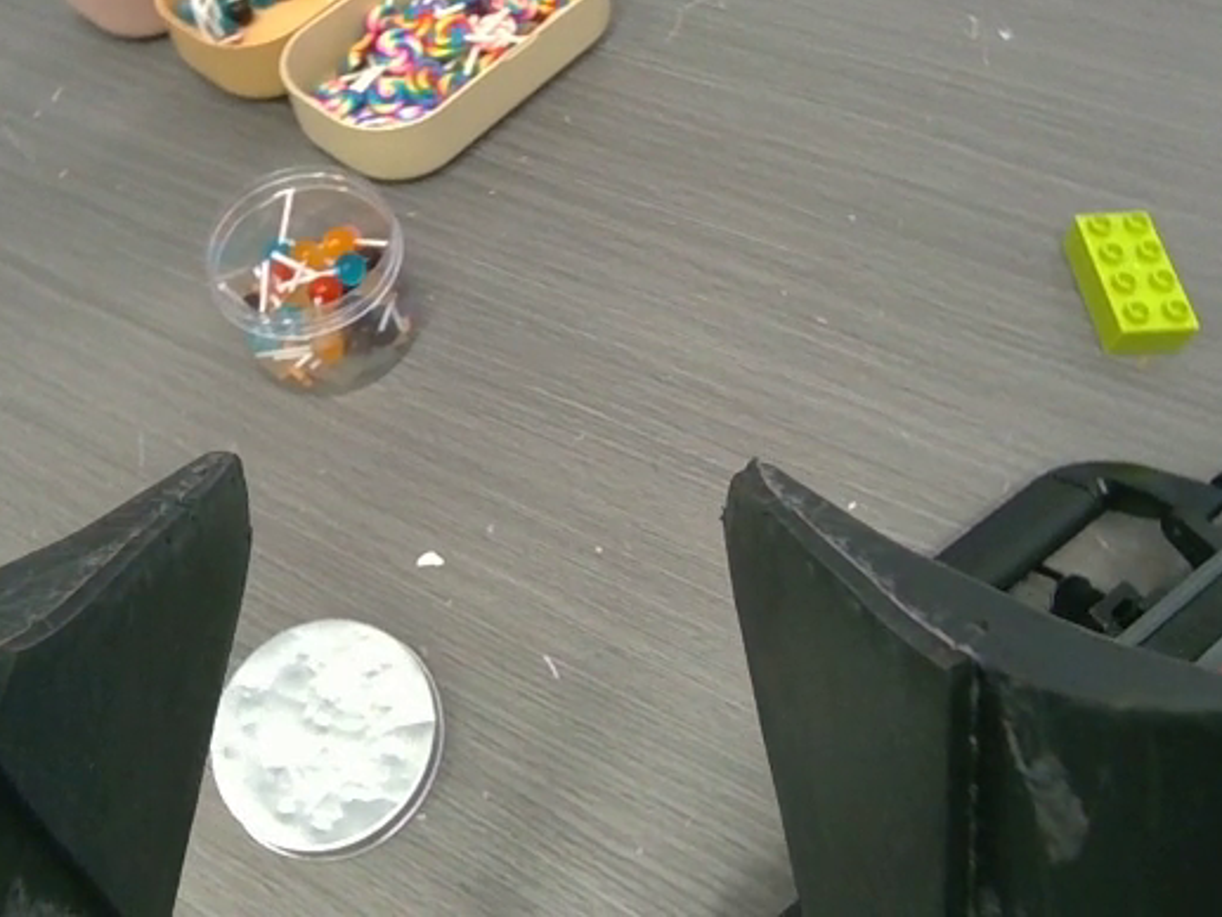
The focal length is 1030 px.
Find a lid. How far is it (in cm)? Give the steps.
Position in the image: (327, 736)
Opposite edges: (327, 620), (327, 856)
Size in pixels = 856 − 620 = 236 px
True size ≈ 8.2 cm
Depth = focal length × true size ÷ size in pixels = 1030 × 8.2 ÷ 236 = 35.8 cm
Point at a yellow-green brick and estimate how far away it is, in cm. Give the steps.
Position in the image: (1133, 280)
Opposite edges: (1102, 214), (1157, 353)
Size in pixels = √((1157 − 1102)² + (353 − 214)²) = 149 px
True size ≈ 6.5 cm
Depth = focal length × true size ÷ size in pixels = 1030 × 6.5 ÷ 149 = 44.9 cm
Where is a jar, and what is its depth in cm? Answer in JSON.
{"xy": [306, 280], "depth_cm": 45.3}
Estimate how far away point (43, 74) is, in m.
0.596
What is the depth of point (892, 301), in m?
0.462
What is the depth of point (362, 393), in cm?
45.8
